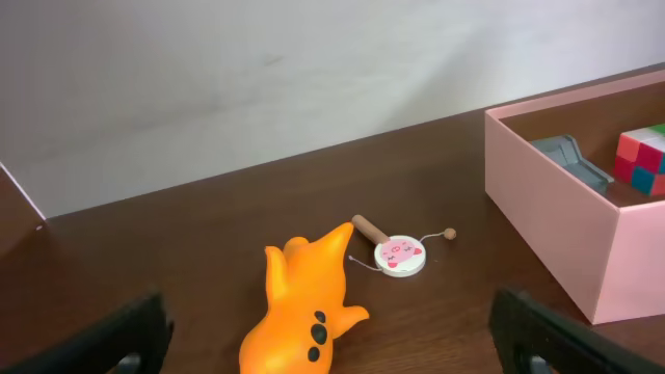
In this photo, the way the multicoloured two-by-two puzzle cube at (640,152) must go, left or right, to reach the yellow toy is left.
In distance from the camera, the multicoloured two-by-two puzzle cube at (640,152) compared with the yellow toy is farther.
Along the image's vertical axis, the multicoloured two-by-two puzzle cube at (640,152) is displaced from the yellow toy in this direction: up.
